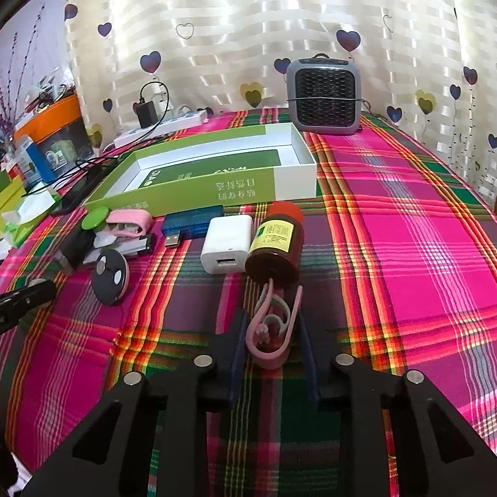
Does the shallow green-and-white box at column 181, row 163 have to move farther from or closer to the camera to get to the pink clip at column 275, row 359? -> closer
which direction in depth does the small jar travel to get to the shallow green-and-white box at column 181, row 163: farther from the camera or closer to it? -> farther
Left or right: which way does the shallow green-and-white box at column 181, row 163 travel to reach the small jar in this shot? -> right
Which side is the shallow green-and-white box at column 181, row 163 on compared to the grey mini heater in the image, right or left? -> left
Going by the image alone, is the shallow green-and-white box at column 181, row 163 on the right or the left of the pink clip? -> left
